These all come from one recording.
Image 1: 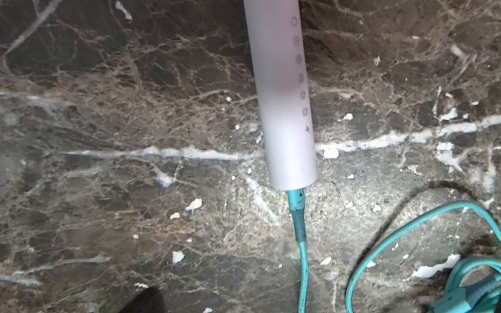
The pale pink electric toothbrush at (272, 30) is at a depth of 0.142 metres.
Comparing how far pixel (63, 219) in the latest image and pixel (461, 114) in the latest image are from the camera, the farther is pixel (63, 219) in the latest image.
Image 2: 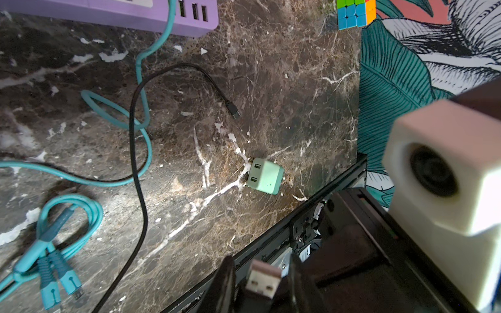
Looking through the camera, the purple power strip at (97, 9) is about 0.138 metres away.
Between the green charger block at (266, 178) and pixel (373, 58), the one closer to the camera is the green charger block at (266, 178).
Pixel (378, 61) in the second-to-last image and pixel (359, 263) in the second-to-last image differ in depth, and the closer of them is pixel (378, 61) in the second-to-last image.
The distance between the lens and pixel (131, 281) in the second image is 0.211 metres.
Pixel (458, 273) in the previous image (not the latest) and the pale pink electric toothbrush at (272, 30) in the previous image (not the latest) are 0.170 metres apart.
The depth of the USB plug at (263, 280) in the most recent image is 0.086 metres.
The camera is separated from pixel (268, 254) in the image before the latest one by 0.201 metres.
